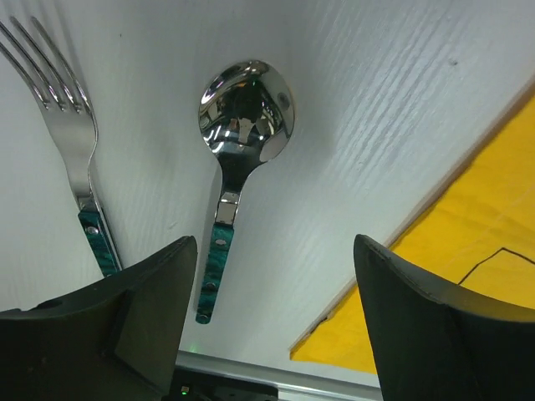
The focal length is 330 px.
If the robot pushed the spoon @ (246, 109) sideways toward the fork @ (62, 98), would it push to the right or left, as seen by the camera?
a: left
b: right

a

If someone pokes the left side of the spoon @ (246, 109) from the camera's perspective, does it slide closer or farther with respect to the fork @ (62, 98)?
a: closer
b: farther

b

